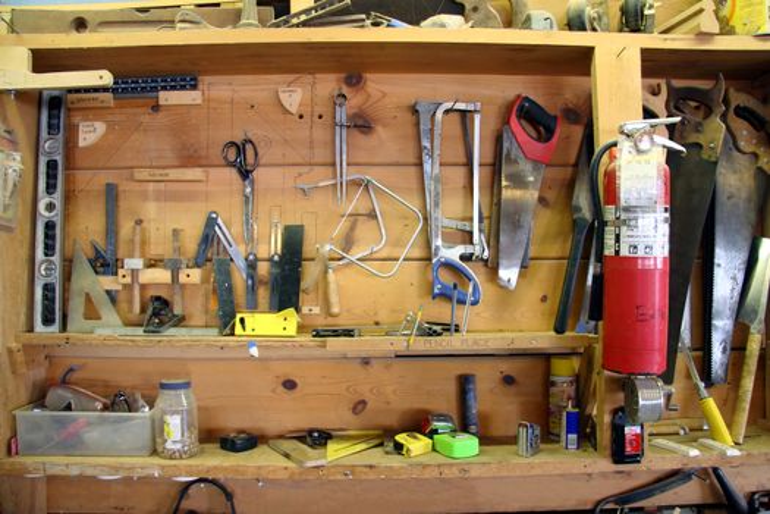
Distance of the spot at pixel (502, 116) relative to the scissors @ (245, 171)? 0.59 m
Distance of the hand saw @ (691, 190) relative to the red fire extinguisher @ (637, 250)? 0.29 m
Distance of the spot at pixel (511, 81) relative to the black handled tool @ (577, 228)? 0.37 m
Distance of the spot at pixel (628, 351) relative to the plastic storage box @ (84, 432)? 1.12 m
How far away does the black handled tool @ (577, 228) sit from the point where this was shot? 1.67 m
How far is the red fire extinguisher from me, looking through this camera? 1.46 m
